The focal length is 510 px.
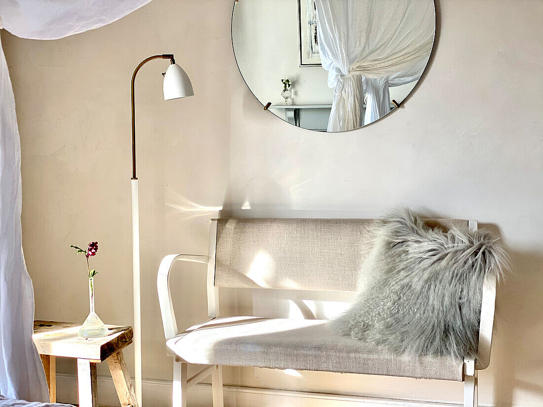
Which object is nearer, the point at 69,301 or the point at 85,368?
the point at 85,368

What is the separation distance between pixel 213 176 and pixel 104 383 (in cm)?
116

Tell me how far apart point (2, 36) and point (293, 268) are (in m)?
1.81

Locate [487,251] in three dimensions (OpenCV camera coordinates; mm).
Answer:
(729, 162, 1726)

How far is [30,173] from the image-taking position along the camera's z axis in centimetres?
254

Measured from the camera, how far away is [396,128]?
218cm

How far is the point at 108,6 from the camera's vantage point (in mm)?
1427

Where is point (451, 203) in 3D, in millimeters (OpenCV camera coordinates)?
(756, -2, 2146)

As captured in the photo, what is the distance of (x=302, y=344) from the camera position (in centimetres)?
175

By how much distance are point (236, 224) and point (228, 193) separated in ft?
0.65

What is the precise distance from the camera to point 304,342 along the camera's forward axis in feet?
5.79

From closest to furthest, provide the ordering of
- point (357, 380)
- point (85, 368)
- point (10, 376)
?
1. point (10, 376)
2. point (85, 368)
3. point (357, 380)

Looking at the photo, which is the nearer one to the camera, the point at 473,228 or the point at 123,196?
the point at 473,228

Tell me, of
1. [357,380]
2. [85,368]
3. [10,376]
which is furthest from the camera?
[357,380]

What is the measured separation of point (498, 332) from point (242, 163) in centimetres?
131

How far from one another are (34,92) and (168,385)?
156cm

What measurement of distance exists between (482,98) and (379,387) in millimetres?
1298

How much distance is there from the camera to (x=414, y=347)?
1661mm

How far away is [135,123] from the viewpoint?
243 cm

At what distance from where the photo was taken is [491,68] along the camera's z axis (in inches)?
81.6

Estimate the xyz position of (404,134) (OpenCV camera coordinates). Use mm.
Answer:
(563, -292, 2172)

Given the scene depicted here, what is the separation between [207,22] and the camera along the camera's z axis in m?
2.31

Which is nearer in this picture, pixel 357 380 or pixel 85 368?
pixel 85 368
